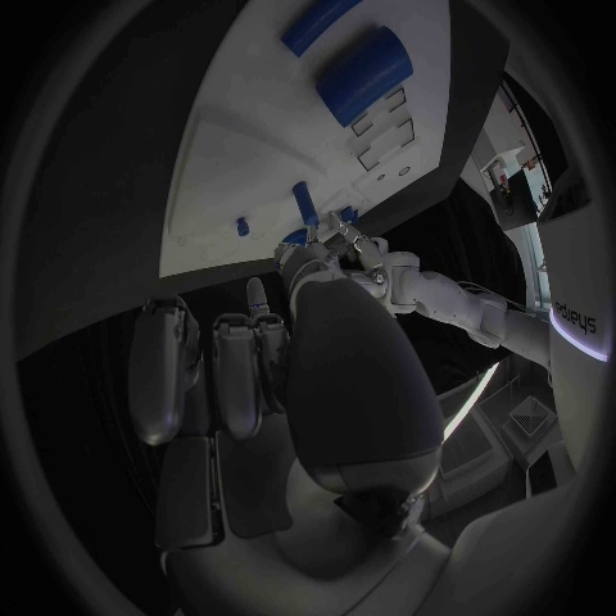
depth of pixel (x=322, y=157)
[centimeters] 16.0 centimeters
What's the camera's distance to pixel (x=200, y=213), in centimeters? 13.4 centimeters
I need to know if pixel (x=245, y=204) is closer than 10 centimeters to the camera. no
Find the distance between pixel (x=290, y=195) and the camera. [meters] 0.185 meters
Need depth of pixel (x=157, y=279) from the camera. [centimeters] 20.9 centimeters
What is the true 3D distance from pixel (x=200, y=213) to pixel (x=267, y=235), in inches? 5.8 inches
